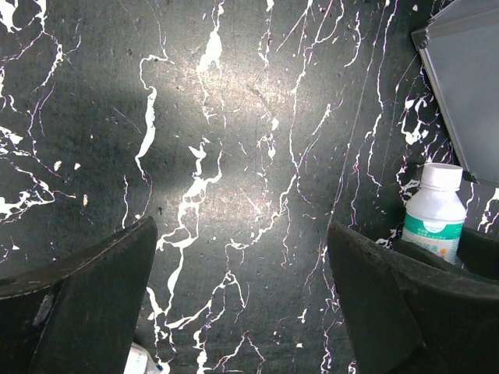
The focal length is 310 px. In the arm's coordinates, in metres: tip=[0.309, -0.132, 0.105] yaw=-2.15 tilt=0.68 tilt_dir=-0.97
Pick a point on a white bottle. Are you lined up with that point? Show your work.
White bottle: pixel (435, 216)
Going straight down, the gripper lands at: (207, 185)
Gap right in the image ≈ 0.190 m
Gap up in the image ≈ -0.031 m
Image right, in the arm's axes = (cos(yaw), sin(yaw)) = (cos(-2.15), sin(-2.15)) = (-0.547, -0.837)
Image up, in the arm's axes = (-sin(yaw), cos(yaw)) = (0.837, -0.547)
Move = gap right * image right + gap up * image up = 0.190 * (-0.547, -0.837) + (-0.031) * (0.837, -0.547) = (-0.130, -0.142) m
Goal = tip + move = (0.309, -0.132) + (-0.130, -0.142) = (0.179, -0.274) m
Length of the move = sqrt((-0.130)^2 + (-0.142)^2) = 0.193 m
Lined up (within 0.02 m)? 0.193 >= 0.02, so no
